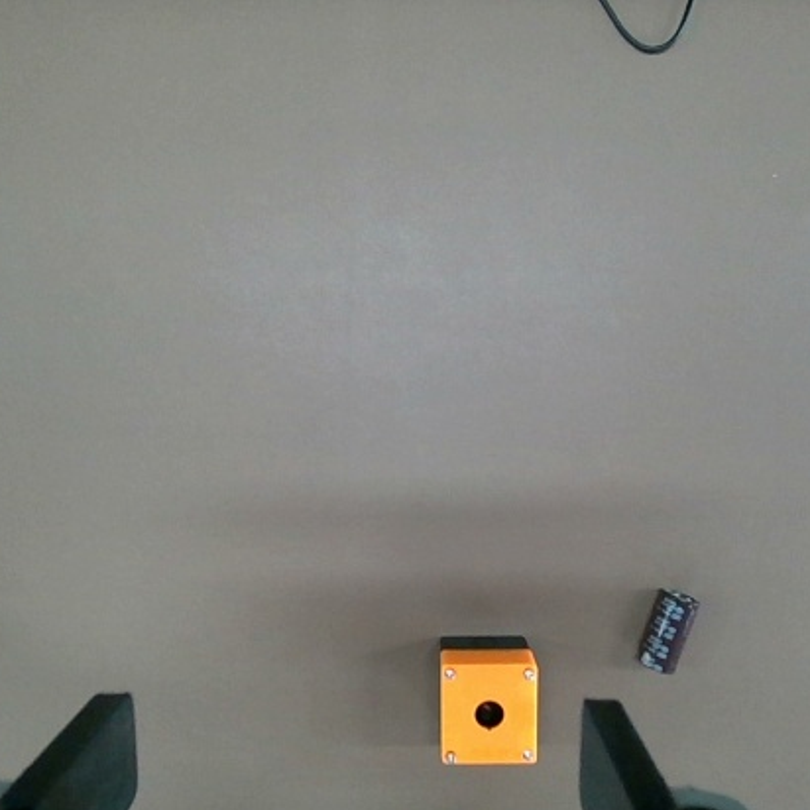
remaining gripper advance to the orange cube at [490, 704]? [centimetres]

39.7 centimetres.

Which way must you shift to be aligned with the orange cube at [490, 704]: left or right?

Right.

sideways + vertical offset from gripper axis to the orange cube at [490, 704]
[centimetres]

Right: 7.2 centimetres; down: 18.9 centimetres.

